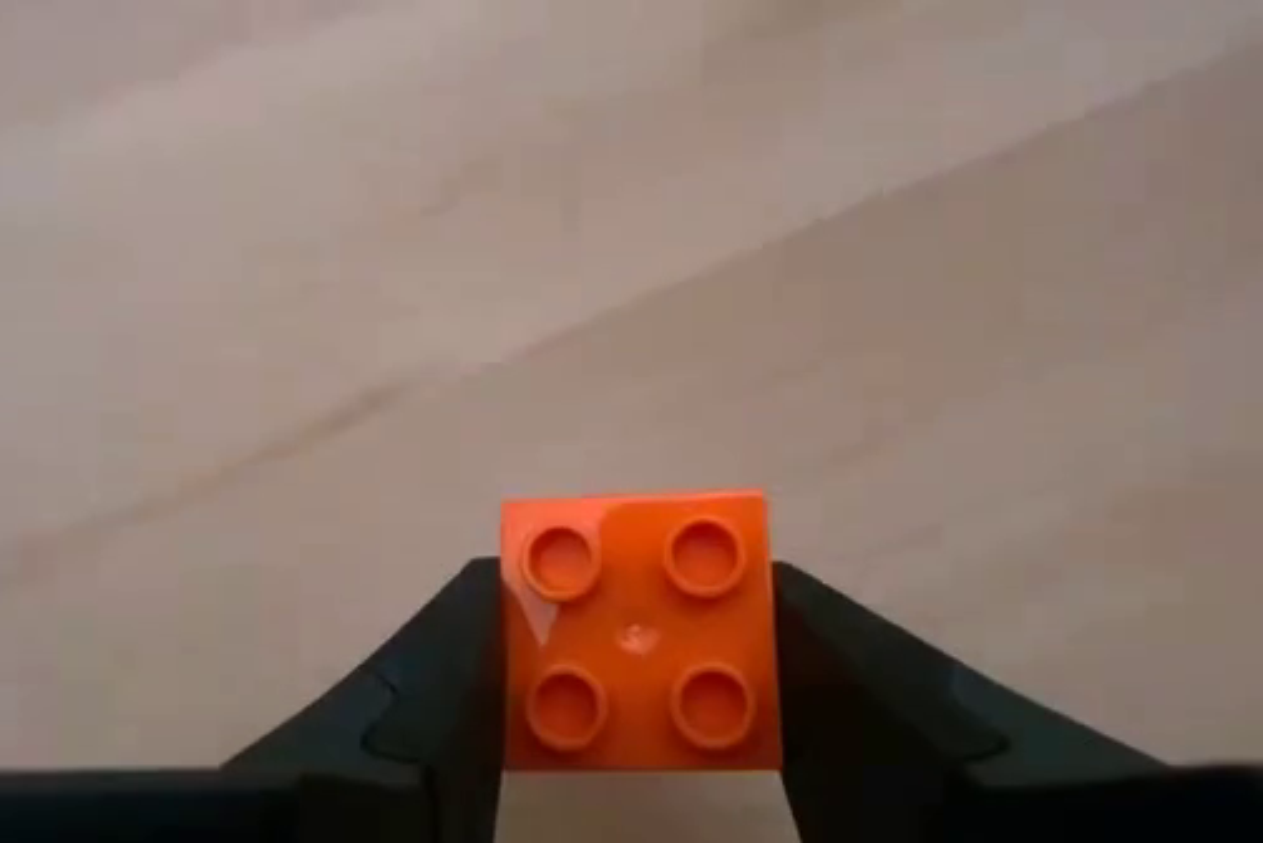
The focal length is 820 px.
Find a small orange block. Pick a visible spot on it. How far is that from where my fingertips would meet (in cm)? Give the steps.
Where the fingertips would meet: pixel (623, 603), depth ≈ 11.0 cm
Small orange block: pixel (637, 602), depth ≈ 9.2 cm
Ahead = object depth − fingertip depth = 9.2 − 11.0 = -1.8 cm
Right of the fingertips ≈ 0.0 cm
Down from the fingertips ≈ -0.3 cm
Distance = √(ahead² + right² + down²) = √((-1.8)² + 0.0² + (-0.3)²) = 1.8 cm
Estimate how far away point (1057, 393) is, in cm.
16.4
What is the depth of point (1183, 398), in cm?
16.7
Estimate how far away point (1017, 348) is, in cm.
16.6
